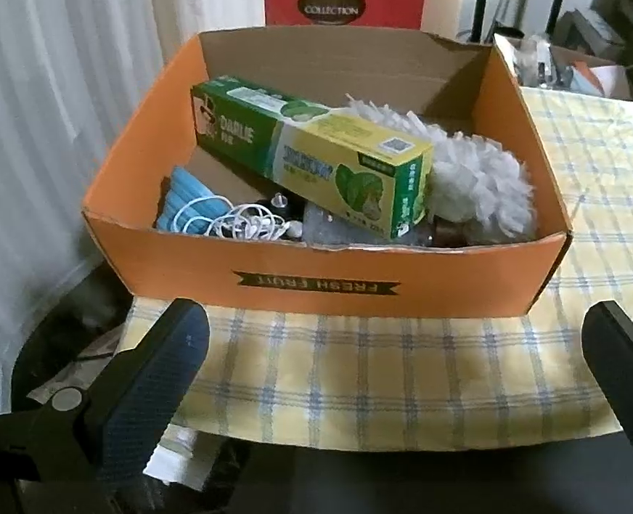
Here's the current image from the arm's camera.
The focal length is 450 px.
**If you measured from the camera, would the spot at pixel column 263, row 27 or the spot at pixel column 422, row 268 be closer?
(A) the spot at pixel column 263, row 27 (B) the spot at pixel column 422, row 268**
(B) the spot at pixel column 422, row 268

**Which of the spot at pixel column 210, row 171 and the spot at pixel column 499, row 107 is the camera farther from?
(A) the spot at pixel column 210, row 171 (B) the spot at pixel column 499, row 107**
(A) the spot at pixel column 210, row 171

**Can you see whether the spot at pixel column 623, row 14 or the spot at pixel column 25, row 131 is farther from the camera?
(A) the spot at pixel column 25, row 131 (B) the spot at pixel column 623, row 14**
(B) the spot at pixel column 623, row 14

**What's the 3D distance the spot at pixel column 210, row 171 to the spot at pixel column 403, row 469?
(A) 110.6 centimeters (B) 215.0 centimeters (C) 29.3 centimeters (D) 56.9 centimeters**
(C) 29.3 centimeters

